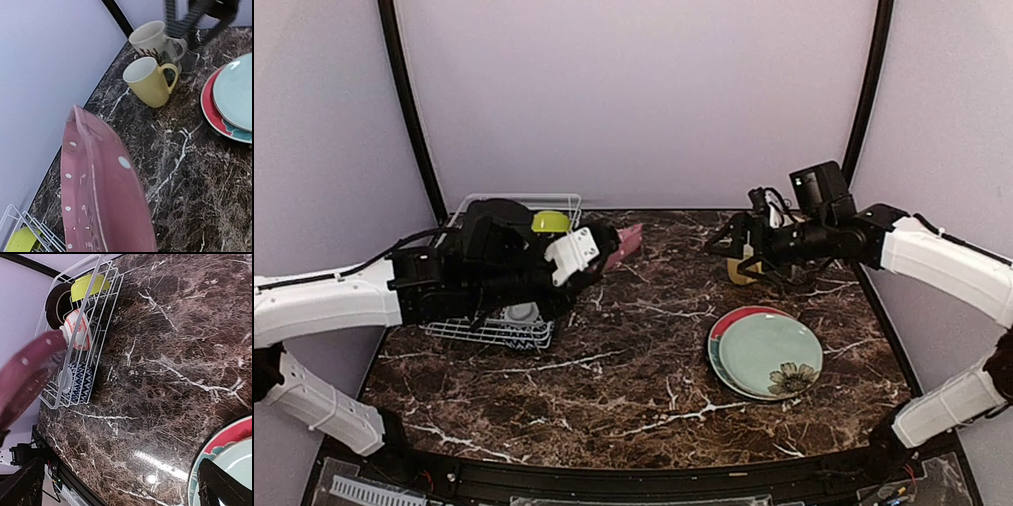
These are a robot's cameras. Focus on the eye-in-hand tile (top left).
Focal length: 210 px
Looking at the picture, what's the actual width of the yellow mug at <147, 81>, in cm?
I'd say 11.4 cm.
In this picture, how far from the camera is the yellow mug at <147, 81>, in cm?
Estimated at 40.8 cm.
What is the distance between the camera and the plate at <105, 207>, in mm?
67 mm from the camera.
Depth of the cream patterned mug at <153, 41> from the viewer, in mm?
I'd say 413 mm.
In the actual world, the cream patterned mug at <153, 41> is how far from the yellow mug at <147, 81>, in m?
Roughly 0.097 m in a straight line.
